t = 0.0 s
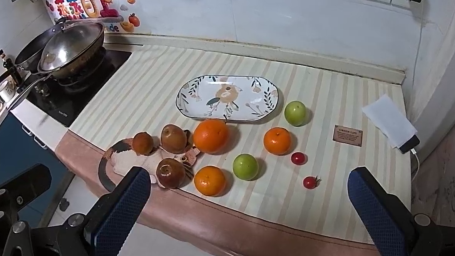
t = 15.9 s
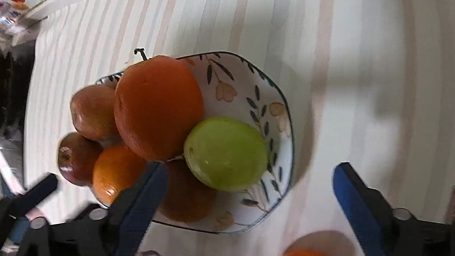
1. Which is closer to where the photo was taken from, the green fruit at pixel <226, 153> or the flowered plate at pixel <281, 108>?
the green fruit
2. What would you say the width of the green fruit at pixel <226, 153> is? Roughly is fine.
6 centimeters
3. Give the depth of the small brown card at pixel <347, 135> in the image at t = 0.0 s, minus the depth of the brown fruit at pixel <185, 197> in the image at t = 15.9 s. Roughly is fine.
38 centimeters
